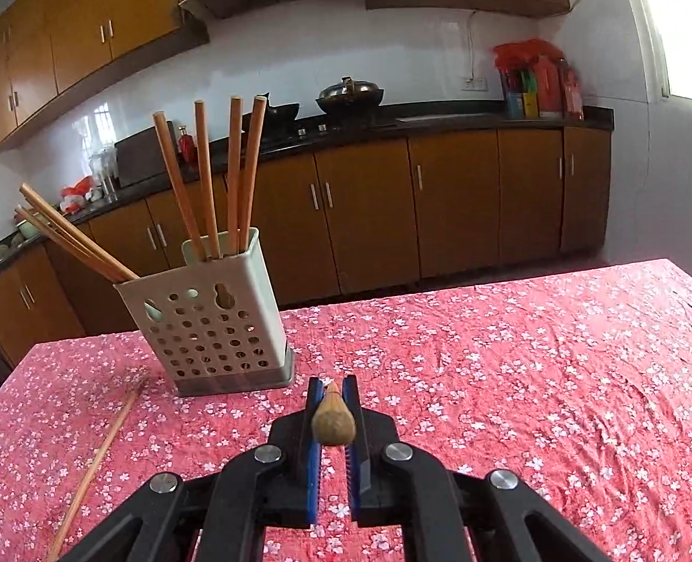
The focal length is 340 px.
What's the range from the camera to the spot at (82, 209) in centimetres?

Estimated at 148 cm.

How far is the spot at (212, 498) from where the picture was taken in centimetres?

The spot at (212, 498) sits about 6 cm away.

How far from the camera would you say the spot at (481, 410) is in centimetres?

Estimated at 25 cm.

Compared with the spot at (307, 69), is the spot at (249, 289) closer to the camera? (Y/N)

Y

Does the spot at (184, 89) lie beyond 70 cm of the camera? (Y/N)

Y

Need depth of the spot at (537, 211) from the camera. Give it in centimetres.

About 144 cm.

